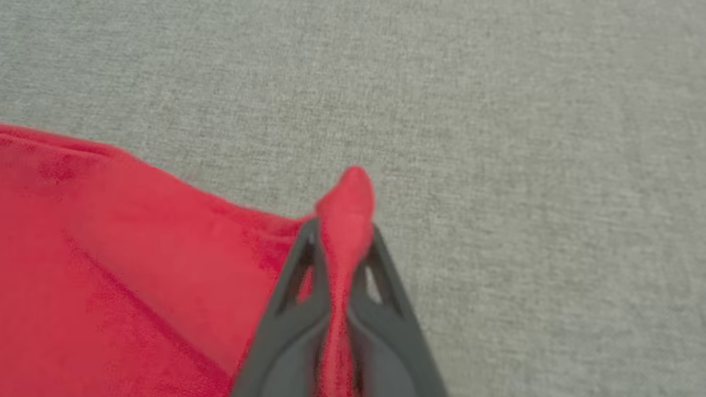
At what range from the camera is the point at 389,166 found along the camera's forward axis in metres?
0.163

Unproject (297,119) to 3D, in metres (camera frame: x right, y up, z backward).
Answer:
(-0.019, 0.026, -0.174)

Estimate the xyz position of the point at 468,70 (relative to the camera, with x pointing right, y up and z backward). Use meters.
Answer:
(0.041, 0.046, -0.191)

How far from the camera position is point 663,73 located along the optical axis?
0.193 meters

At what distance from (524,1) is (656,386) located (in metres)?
0.157

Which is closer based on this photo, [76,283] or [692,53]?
[76,283]

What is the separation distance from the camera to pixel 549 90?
0.185 metres

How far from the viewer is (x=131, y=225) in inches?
5.57

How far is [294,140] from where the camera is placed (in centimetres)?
16.8

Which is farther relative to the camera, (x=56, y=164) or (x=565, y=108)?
(x=565, y=108)

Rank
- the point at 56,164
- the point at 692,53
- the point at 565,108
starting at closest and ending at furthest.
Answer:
1. the point at 56,164
2. the point at 565,108
3. the point at 692,53

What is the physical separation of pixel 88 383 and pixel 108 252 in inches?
1.33

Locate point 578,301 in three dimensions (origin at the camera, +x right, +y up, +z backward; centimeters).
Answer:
(5.8, -2.7, -13.8)

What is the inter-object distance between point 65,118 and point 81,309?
7.4 cm

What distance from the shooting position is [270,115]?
17.5cm

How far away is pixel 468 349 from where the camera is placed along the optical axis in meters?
0.131

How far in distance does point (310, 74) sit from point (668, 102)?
0.124 metres

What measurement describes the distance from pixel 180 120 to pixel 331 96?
5.1cm

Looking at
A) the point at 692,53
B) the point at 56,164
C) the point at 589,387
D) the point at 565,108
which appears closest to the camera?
the point at 589,387

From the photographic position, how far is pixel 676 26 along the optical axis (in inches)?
8.33

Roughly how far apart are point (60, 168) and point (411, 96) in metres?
0.113

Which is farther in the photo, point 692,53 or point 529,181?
point 692,53

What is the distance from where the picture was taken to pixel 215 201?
149 mm
